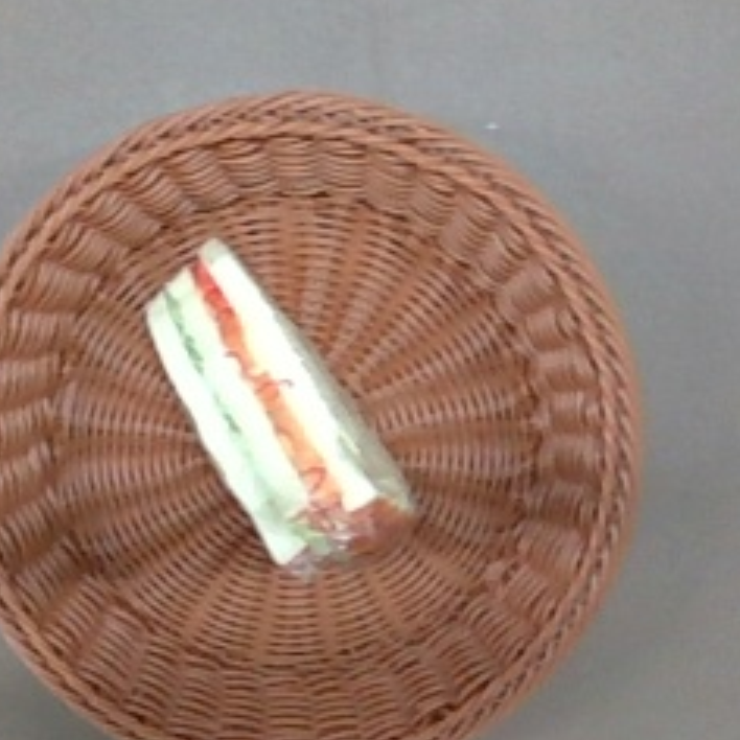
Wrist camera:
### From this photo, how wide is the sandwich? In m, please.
0.055

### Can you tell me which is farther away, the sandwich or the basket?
basket

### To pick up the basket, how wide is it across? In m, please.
0.292

